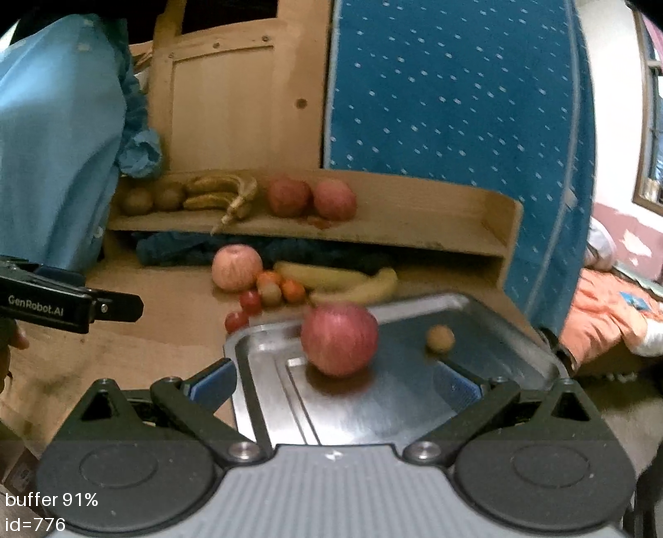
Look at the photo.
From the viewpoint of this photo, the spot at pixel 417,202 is 19.0 inches away.
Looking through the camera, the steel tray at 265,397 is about 9.2 inches away.
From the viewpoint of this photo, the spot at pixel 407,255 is 20.2 inches away.
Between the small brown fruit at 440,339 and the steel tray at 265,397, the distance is 6.8 inches.
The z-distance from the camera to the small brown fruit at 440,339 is 11.2 inches.
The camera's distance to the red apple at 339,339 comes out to 9.3 inches.
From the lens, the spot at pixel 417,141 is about 17.9 inches away.
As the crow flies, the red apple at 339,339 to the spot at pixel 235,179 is 13.2 inches.
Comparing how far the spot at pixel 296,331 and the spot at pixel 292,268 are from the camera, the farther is the spot at pixel 292,268.
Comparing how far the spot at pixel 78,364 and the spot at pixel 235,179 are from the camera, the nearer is the spot at pixel 78,364.
